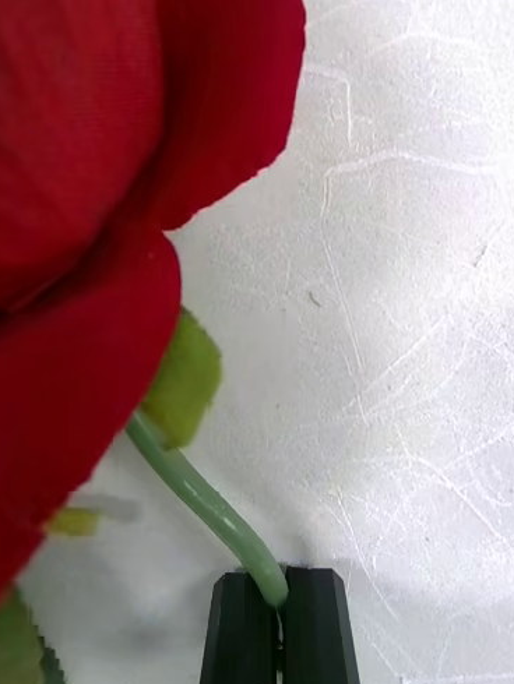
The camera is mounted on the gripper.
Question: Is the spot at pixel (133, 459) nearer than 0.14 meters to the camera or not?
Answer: yes

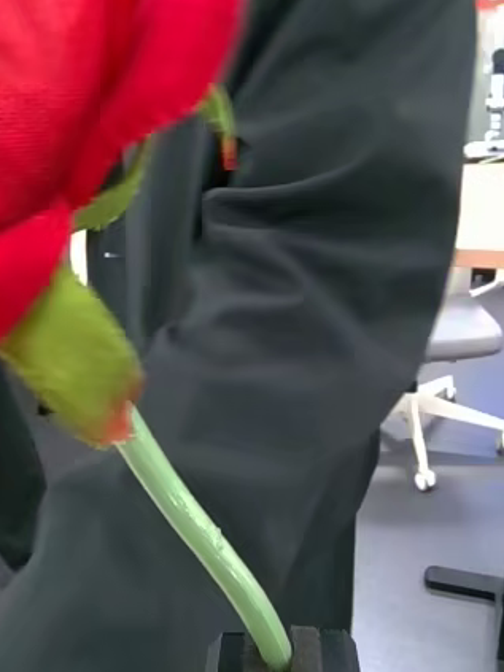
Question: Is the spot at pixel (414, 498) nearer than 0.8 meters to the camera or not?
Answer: no

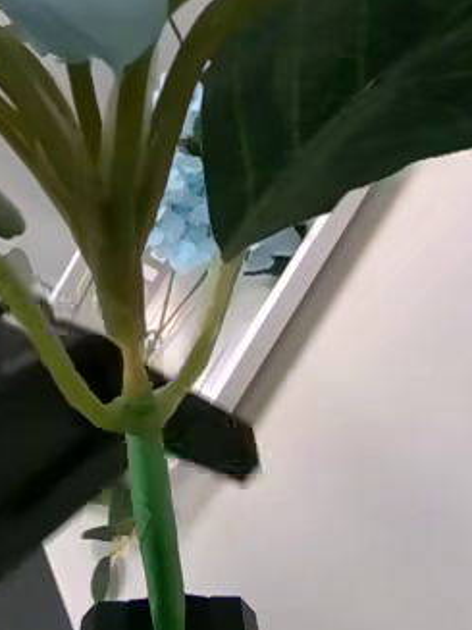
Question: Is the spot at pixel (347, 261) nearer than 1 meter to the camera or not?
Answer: yes

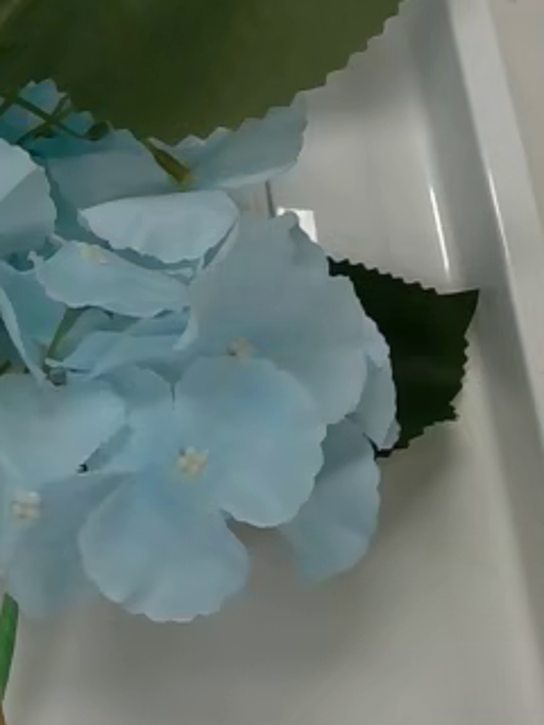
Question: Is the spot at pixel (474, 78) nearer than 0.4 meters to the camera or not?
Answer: yes

